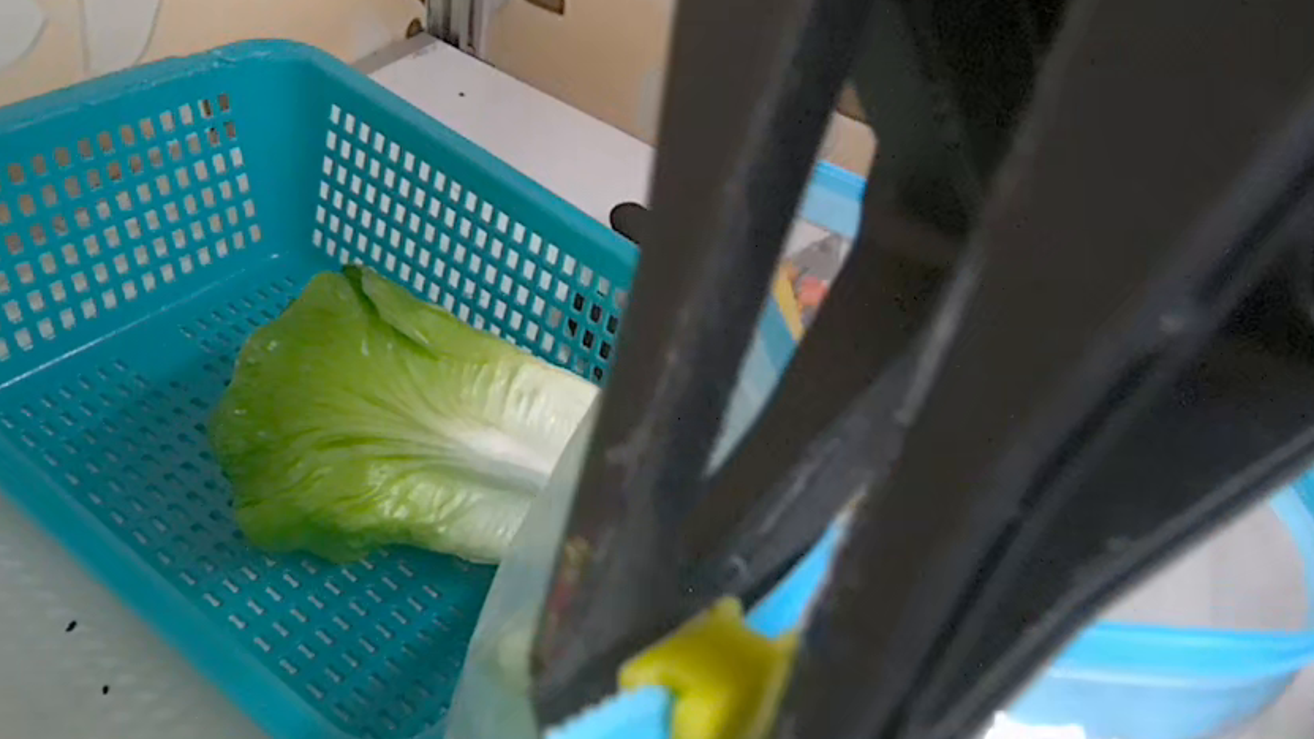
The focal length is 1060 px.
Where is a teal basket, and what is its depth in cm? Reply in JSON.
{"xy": [49, 257], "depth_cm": 49.0}
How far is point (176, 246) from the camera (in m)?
0.540
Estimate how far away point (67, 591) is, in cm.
43.0
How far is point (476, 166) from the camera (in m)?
0.518
